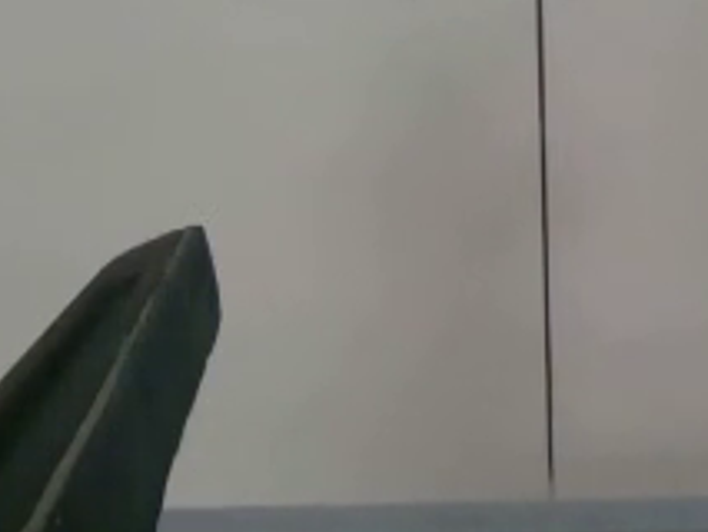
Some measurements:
The cupboard doors at 543,94 has a depth from the camera of 58.6 cm.
The camera is separated from the spot at pixel 174,184 by 65.0 cm.
Measured from the camera, the closer of the spot at pixel 623,503 and the spot at pixel 290,137 is the spot at pixel 290,137.
